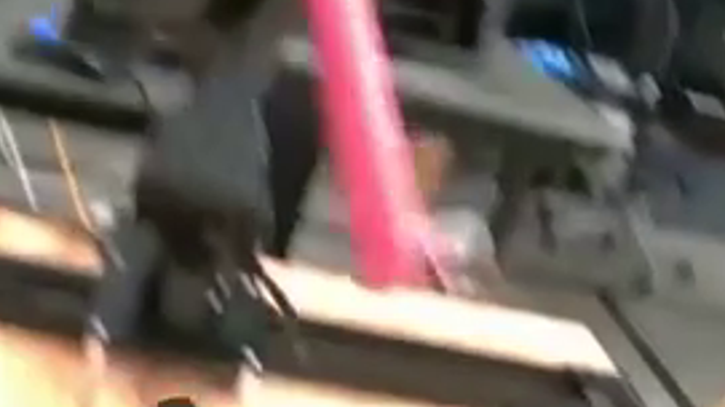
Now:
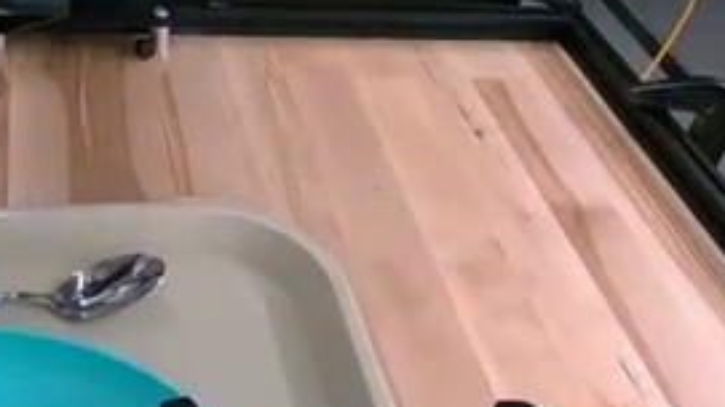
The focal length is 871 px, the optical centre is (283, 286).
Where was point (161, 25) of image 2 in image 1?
[248, 364]
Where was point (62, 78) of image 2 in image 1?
[145, 397]
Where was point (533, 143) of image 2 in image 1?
out of view
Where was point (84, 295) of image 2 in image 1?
out of view
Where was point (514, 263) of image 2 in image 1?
out of view
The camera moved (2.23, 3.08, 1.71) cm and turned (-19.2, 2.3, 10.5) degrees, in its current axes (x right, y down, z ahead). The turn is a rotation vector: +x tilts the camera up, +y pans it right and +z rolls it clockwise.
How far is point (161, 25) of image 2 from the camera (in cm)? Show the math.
In image 1: (248, 364)
Lens distortion: small
Without the rotation = (248, 364) rotated by (19.2, -2.3, -10.5) degrees = (199, 78)
Shift in y = 78 - 25 = 53 px
Pixels from centre = 78 - 286 = -208 px
Depth = (focal length * move down - pixels from centre * move ahead) / shift = (871 * 3.08 - (-208) * 1.71) / 53 = (2682.68 - (-355.68)) / 53 = 3038.36 / 53 = 57.3 cm
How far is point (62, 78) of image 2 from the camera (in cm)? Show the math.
In image 1: (145, 397)
Lens distortion: small
Without the rotation = (145, 397) rotated by (19.2, -2.3, -10.5) degrees = (103, 131)
Shift in y = 131 - 78 = 53 px
Pixels from centre = 131 - 286 = -155 px
Depth = (focal length * move down - pixels from centre * move ahead) / shift = (871 * 3.08 - (-155) * 1.71) / 53 = (2682.68 - (-265.05)) / 53 = 2947.73 / 53 = 55.6 cm
